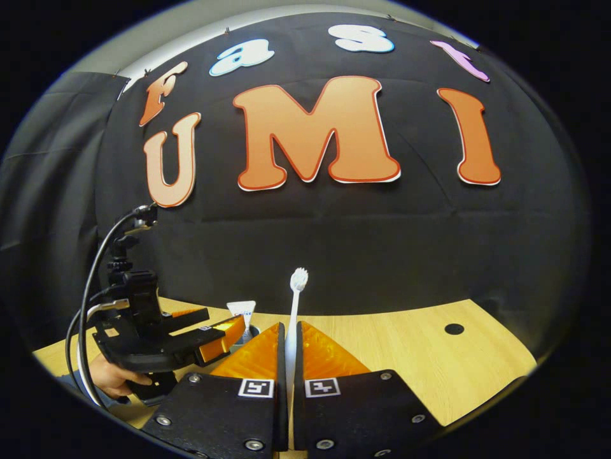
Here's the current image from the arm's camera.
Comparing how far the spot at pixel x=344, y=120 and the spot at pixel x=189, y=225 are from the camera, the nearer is the spot at pixel x=344, y=120.
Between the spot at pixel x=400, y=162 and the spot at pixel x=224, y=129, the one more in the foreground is the spot at pixel x=400, y=162.
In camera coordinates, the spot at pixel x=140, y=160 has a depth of 52 cm.
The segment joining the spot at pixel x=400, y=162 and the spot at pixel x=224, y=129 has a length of 43 cm.
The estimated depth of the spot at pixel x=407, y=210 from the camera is 40 cm.
